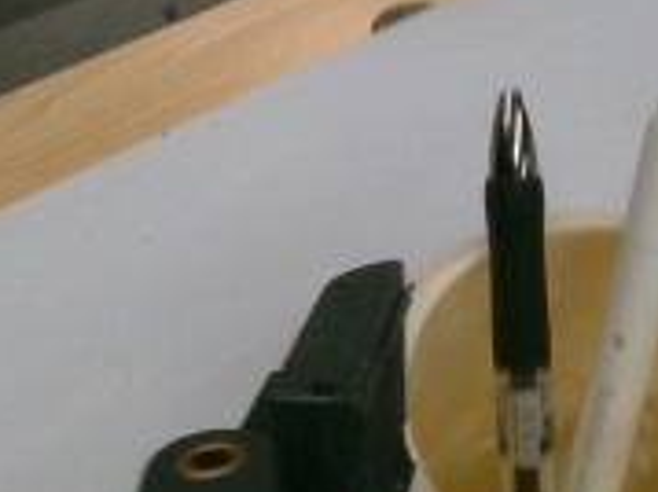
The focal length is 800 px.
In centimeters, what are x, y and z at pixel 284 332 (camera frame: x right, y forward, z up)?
(-1.4, 27.4, -2.9)

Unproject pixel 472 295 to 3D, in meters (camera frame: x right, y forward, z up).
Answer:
(0.029, 0.159, -0.010)

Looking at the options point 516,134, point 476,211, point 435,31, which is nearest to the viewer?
point 516,134

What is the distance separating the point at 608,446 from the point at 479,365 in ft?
0.104

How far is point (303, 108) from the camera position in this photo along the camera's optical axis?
350 millimetres

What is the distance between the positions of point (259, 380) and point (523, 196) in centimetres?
14.0

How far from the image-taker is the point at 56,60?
1495mm

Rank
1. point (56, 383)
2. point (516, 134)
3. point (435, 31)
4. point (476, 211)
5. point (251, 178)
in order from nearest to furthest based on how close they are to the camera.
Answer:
point (516, 134) < point (56, 383) < point (476, 211) < point (251, 178) < point (435, 31)

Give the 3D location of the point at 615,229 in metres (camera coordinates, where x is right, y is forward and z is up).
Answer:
(0.059, 0.159, 0.004)

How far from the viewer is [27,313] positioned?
11.45 inches

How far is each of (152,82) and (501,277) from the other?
0.957 feet

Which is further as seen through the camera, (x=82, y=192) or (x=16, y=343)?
(x=82, y=192)

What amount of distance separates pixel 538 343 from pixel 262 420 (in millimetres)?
91

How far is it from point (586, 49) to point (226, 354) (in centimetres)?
21.9

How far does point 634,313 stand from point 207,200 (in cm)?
20.1

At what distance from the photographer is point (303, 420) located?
0.071 m

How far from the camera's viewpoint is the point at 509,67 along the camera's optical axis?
0.357 meters

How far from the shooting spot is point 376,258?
0.291 meters

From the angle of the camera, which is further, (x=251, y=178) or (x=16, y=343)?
(x=251, y=178)

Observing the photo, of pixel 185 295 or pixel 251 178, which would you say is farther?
pixel 251 178

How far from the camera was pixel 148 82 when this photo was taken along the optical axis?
15.98 inches

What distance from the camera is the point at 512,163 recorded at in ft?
0.484

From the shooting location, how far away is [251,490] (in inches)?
2.55
